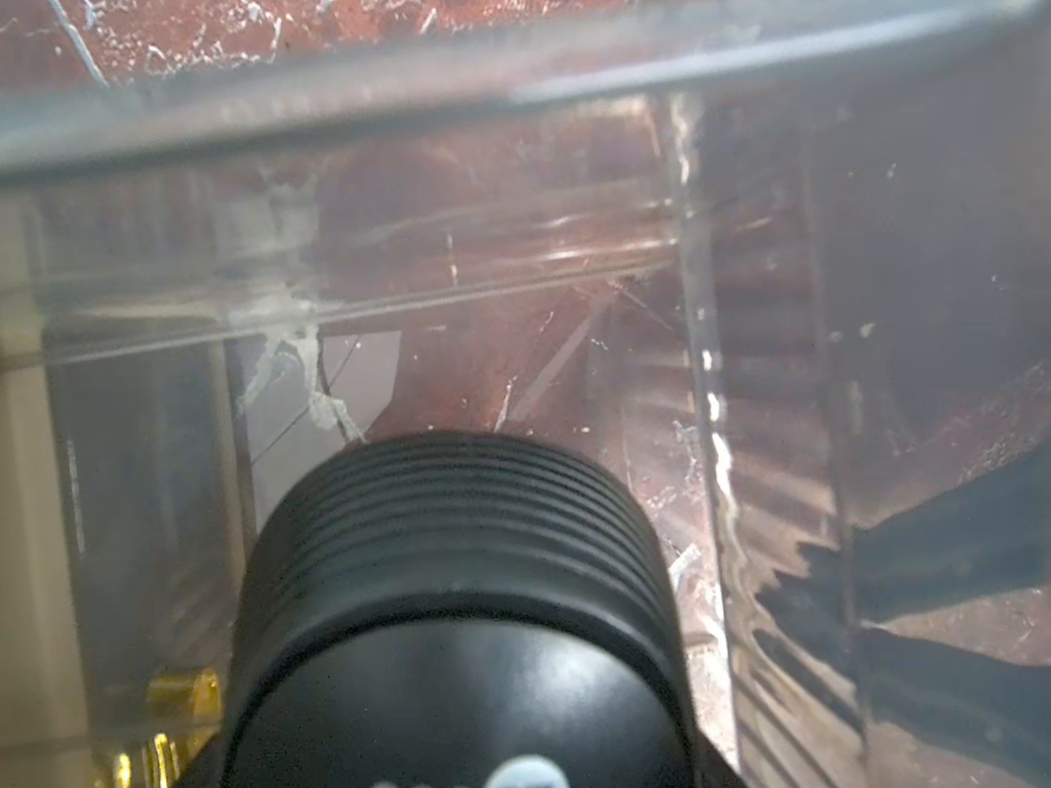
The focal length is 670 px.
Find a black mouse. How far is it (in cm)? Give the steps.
Location: (450, 589)
Endpoints: (226, 702), (689, 702)
Span in pixels = 689 - 226 = 463 px
Real span ≈ 4.9 cm
Distance from the camera = focal length * real span / span in pixels = 670 * 4.9 / 463 = 7.1 cm
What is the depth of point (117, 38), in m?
0.185
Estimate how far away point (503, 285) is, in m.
0.182
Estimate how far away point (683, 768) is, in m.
0.070
